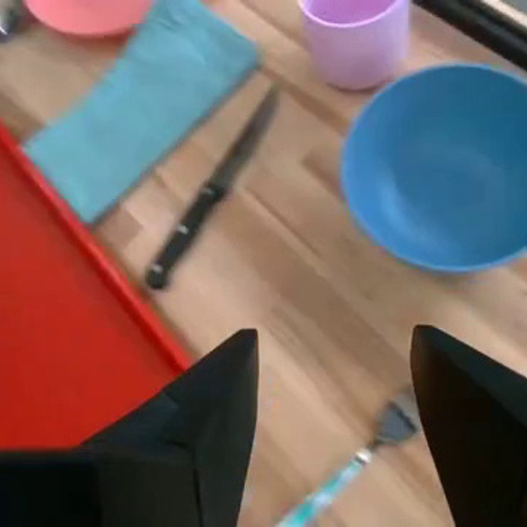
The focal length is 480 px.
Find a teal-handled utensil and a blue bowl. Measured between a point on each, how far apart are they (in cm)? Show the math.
Teal-handled utensil: at (398, 426), depth: about 34.0 cm
Blue bowl: at (460, 161), depth: about 37.0 cm
Offset across the image: about 20.4 cm
Depth offset = 37.0 - 34.0 = 3.0 cm
Total distance = sqrt(offset across the image^2 + depth offset^2) = sqrt(20.4^2 + 3.0^2) = 20.6 cm
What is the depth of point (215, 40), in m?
0.450
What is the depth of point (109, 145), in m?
0.452
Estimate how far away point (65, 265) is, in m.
0.430
